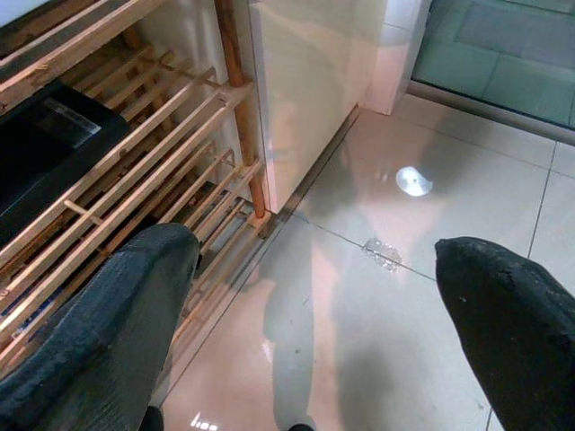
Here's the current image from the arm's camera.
Can you tell how much farther the camera is from the point at 171,71 than from the wooden slatted rack at 117,189?
roughly 11.0 cm
Depth to the point at 222,190, please.
roughly 67.2 cm
Which is more close to camera, the point at 122,142 or the point at 480,129?
the point at 122,142
What's the depth of the point at 217,140 in this frame?
roughly 65.5 cm
Judging by depth only, is the point at 48,39 nearer to the viewer than the point at 342,133? True or false?
true
Say how far the point at 48,39 is from the wooden slatted rack at 117,189.
roughly 17.3 cm
